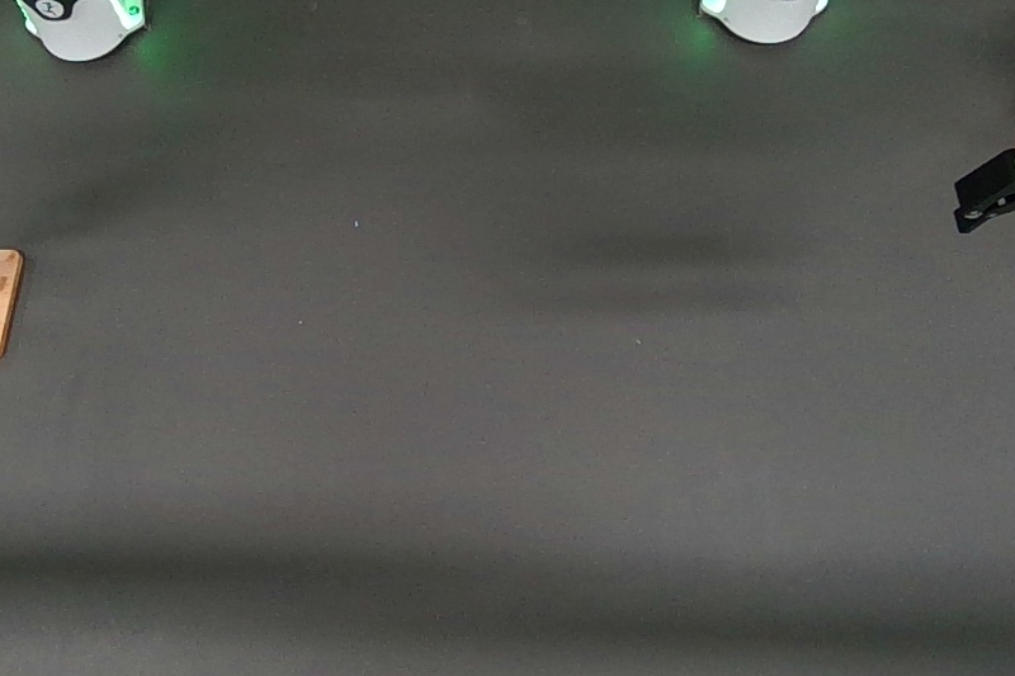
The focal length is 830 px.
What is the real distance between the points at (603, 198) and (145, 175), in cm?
65.3
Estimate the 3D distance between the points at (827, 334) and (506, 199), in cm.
45.2
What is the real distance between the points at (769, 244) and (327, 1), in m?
0.74
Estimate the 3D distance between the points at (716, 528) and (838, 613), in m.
0.16
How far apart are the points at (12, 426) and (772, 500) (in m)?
0.95
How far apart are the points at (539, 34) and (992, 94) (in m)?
0.65
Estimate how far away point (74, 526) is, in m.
1.02
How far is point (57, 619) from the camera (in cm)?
98.4
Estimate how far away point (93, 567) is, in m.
1.00
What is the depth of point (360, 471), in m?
1.04
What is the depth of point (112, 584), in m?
1.00
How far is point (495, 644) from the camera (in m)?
0.96
